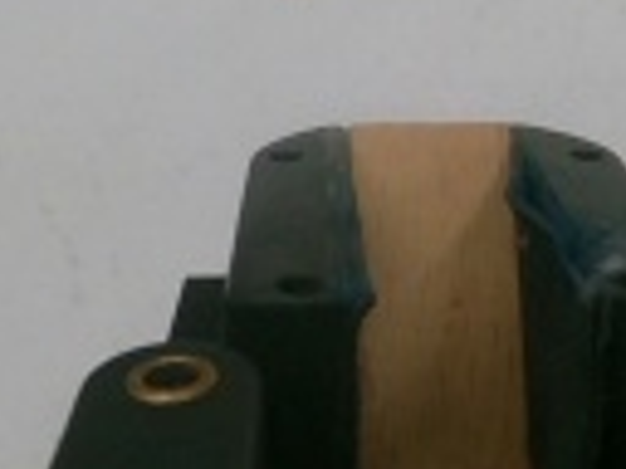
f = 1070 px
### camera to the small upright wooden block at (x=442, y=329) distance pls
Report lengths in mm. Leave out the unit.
102

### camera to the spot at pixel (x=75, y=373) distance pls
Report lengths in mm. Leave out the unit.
191

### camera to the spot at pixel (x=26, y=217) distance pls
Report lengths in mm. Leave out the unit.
208

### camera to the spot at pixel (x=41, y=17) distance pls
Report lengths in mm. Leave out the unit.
229

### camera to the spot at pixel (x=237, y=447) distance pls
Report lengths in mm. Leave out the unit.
70

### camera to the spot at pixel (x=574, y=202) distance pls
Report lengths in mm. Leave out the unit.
95

